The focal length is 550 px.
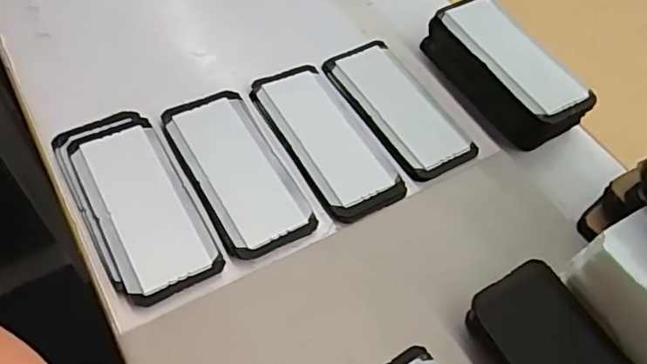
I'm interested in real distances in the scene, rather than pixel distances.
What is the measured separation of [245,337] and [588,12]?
0.628 m

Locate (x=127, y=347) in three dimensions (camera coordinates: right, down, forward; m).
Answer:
(-0.134, 0.113, 0.376)

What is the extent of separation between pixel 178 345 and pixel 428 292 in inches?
7.38

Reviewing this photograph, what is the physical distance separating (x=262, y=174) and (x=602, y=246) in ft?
0.849

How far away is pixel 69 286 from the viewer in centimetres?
102.9

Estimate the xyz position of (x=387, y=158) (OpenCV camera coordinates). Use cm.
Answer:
(5.6, -2.1, 47.8)

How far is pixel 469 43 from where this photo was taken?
0.516 metres

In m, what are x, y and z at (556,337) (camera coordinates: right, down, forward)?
(0.168, 0.112, 0.395)

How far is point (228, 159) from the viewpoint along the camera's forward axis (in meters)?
0.464

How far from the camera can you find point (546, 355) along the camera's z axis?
0.390 metres

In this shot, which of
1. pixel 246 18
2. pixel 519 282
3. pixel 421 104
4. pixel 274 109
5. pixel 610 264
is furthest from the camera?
pixel 246 18

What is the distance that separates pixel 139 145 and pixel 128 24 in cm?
37.9

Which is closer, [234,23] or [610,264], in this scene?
[610,264]

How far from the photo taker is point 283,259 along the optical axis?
0.423 metres

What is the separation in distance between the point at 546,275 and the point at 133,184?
328 mm

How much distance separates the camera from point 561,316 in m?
0.401

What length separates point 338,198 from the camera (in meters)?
0.449

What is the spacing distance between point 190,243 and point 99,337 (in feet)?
2.485

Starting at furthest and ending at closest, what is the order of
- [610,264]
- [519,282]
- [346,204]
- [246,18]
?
[246,18] > [346,204] > [519,282] > [610,264]

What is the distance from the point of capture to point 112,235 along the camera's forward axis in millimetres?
415

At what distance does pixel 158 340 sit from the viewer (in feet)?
1.244

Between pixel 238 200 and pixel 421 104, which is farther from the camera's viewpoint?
pixel 421 104

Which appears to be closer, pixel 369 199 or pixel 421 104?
pixel 369 199
